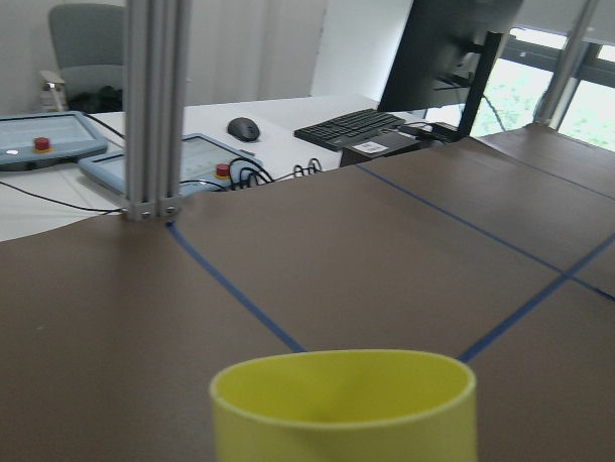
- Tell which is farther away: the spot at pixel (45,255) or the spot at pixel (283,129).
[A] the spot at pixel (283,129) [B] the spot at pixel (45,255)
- A
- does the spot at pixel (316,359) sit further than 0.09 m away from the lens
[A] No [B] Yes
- B
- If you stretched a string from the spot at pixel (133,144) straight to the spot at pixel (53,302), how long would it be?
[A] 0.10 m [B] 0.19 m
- B
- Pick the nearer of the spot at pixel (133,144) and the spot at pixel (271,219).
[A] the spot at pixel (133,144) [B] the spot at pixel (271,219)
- A
